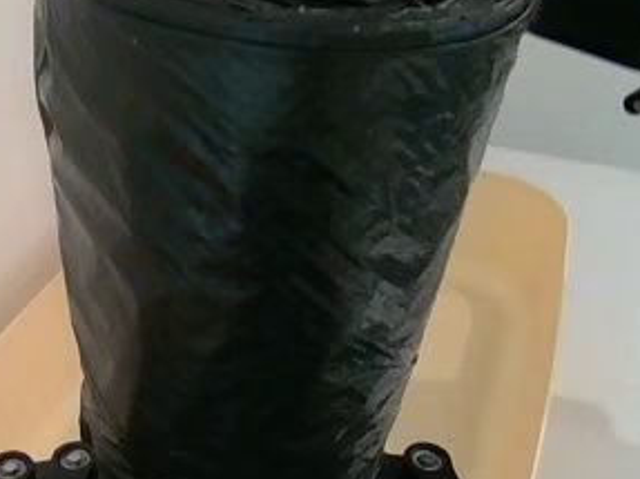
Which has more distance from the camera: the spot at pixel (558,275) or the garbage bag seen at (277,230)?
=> spot at pixel (558,275)
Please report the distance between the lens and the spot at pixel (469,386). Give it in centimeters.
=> 49.8
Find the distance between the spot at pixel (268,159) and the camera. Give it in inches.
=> 3.1
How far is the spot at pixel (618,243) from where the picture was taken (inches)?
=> 26.1
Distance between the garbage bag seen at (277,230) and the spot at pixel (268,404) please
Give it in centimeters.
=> 2.5
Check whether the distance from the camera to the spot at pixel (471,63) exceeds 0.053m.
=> Yes
